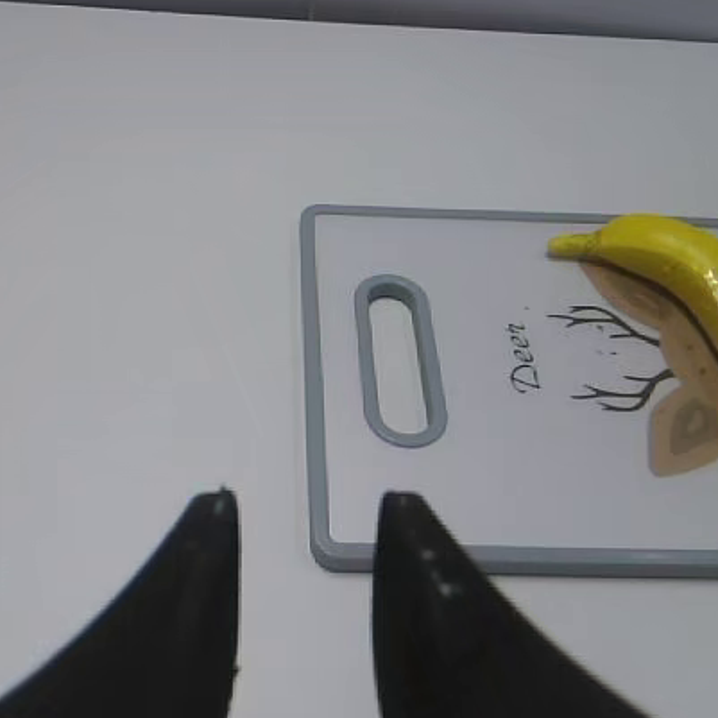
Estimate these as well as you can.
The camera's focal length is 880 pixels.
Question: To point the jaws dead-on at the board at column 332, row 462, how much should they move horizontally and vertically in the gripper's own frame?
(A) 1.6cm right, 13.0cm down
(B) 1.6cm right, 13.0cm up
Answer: A

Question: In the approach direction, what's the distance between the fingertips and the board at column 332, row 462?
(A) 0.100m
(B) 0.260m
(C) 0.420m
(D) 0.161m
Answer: B

